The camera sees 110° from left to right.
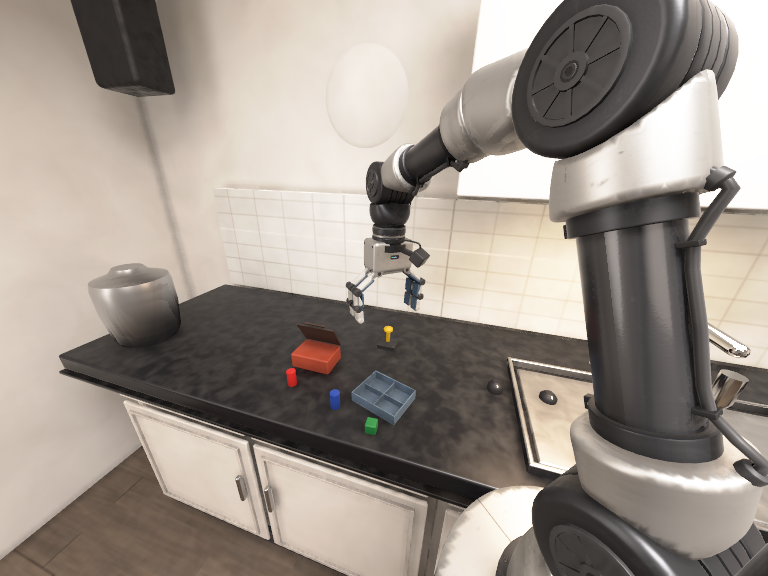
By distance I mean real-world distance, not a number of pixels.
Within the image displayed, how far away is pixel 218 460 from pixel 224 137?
1450 millimetres

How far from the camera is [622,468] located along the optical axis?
0.178m

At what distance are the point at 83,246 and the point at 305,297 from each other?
1039mm

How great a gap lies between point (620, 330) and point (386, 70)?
1223 millimetres

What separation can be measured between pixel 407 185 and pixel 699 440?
0.382m

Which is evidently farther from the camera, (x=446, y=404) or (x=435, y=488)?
(x=446, y=404)

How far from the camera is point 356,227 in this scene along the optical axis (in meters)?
1.229

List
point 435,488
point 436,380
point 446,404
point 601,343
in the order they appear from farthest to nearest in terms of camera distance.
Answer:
1. point 436,380
2. point 446,404
3. point 435,488
4. point 601,343

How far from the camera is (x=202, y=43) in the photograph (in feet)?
3.978

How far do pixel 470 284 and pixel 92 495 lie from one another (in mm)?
2177

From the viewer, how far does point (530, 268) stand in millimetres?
1078

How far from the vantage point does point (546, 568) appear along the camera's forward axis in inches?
9.71

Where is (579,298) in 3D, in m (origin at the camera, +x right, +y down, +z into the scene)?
(0.770, 0.041, 1.065)

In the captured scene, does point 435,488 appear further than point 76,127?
No

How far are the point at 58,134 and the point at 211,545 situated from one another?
191.5 centimetres

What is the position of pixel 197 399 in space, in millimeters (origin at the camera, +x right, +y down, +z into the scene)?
(-552, 330, 801)

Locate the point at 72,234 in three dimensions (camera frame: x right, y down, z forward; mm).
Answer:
(-1421, -244, 1234)

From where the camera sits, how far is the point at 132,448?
1.602 metres

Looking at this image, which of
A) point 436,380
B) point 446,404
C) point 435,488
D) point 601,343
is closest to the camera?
point 601,343

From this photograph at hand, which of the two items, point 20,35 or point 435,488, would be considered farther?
point 20,35

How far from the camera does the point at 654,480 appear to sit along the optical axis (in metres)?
0.166

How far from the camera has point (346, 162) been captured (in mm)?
1217

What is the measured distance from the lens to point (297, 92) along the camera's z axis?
1170mm
